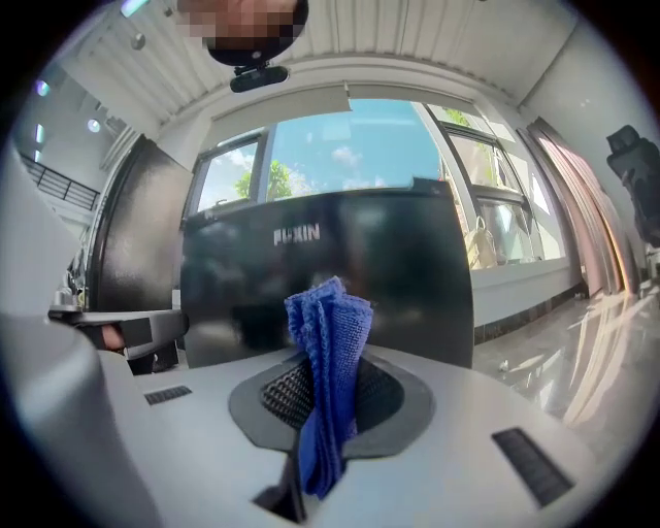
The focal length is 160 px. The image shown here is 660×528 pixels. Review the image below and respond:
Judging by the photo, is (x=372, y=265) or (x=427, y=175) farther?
(x=427, y=175)

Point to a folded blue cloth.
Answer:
(328, 341)

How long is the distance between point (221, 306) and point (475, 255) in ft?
3.605

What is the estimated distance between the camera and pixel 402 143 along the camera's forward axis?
1.264 m

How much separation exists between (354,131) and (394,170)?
25.15 inches

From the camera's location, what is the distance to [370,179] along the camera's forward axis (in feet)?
3.948

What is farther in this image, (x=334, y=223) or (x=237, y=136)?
(x=237, y=136)

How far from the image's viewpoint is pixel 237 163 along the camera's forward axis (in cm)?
123.8

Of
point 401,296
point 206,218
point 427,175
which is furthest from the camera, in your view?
point 427,175

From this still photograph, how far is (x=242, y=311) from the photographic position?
156 mm

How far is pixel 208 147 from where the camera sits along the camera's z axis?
48.35 inches

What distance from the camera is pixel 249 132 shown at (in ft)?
3.906

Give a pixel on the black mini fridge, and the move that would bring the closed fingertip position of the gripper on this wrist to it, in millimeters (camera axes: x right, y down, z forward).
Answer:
[402, 268], offset (77, -49, 44)

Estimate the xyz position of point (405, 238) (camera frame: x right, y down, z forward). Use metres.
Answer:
(0.075, -0.028, 0.152)

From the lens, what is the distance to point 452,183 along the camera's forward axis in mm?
1105

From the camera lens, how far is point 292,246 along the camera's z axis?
159 millimetres

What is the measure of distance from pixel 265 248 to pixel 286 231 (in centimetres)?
2.9

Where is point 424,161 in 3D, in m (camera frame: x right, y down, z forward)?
(0.885, -1.014, 1.222)

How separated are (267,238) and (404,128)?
6.787ft
